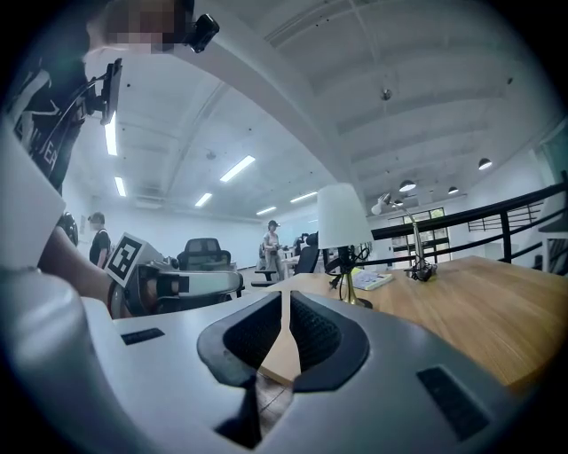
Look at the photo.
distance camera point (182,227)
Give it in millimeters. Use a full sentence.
Point (182,227) has a depth from the camera of 4432 mm.
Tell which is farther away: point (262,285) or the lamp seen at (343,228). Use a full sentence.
Checking point (262,285) against the lamp seen at (343,228), the farther from the camera turns out to be point (262,285).
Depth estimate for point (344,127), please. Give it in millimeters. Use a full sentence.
Seen from the camera, point (344,127) lies at a depth of 2708 mm.
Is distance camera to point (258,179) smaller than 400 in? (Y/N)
Y
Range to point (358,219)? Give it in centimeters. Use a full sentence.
In camera coordinates, point (358,219) has a depth of 32.0 cm.
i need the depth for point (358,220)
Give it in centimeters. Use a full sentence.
In camera coordinates, point (358,220) has a depth of 31.9 cm.
